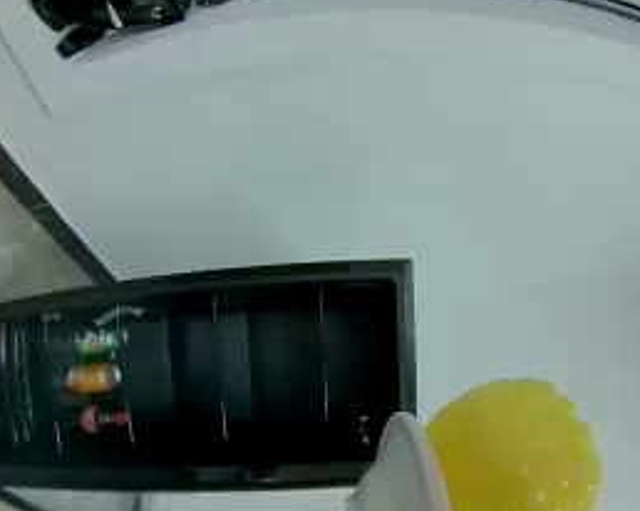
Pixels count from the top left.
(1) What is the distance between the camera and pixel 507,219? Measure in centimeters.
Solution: It's about 113.0cm away.
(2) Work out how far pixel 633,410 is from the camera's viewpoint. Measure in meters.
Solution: Close to 1.151m.
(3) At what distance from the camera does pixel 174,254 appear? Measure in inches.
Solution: About 49.3in.
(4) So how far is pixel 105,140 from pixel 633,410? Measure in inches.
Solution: roughly 81.4in
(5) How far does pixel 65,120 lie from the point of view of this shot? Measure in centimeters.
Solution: Approximately 88.7cm.
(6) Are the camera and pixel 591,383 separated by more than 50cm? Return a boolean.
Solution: true
